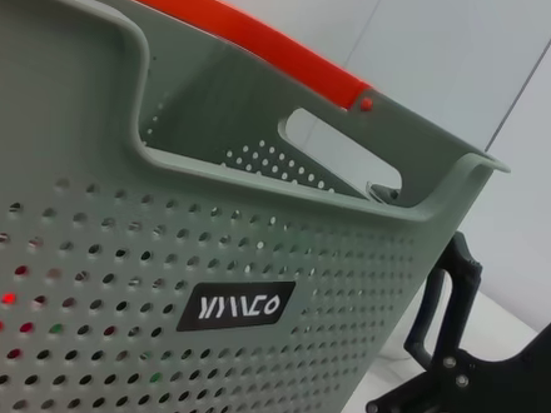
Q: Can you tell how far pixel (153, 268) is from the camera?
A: about 26.8 cm
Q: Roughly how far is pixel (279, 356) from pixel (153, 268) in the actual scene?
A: about 10.5 cm
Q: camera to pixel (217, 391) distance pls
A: about 33.3 cm
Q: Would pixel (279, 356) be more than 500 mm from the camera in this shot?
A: no
